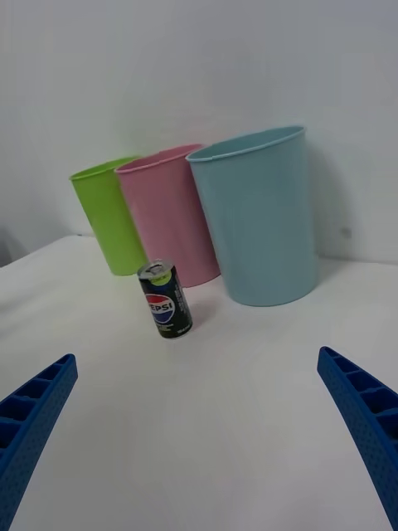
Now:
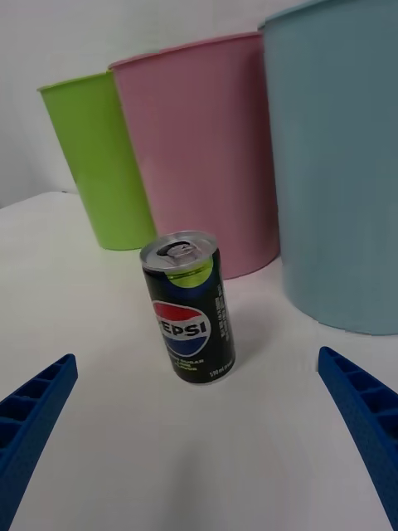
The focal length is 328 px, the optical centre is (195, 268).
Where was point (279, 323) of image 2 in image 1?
[218, 307]
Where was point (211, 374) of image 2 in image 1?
[178, 332]
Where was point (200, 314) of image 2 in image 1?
[168, 298]
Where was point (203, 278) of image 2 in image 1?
[167, 280]
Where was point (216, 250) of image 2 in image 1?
[173, 266]
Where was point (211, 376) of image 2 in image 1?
[178, 333]
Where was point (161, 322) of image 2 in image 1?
[150, 305]
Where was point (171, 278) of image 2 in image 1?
[152, 281]
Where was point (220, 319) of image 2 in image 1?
[179, 301]
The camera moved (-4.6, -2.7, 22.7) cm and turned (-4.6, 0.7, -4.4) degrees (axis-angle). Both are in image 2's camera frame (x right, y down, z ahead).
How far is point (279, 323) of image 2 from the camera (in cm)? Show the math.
In image 1: (218, 307)
Lens distortion: small
Corrected for the turn = (218, 307) rotated by (4.6, -0.7, 4.4) degrees = (212, 282)
Disparity in x = 212 - 279 = -67 px
Pixels from centre = 212 - 195 = 17 px
Depth = (focal length · move right - pixels from centre · move ahead) / disparity = (328 · (-4.6) - 17 · 22.7) / (-67) = (-1508.8 - 385.9) / (-67) = -1894.7 / (-67) = 28.3 cm
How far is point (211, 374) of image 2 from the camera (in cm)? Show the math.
In image 1: (178, 332)
Lens distortion: small
Corrected for the turn = (178, 332) rotated by (4.6, -0.7, 4.4) degrees = (170, 303)
Disparity in y = 303 - 374 = -71 px
Pixels from centre = 303 - 268 = 35 px
Depth = (focal length · move down - pixels from centre · move ahead) / disparity = (328 · (-2.7) - 35 · 22.7) / (-71) = (-885.6 - 794.5) / (-71) = -1680.1 / (-71) = 23.7 cm
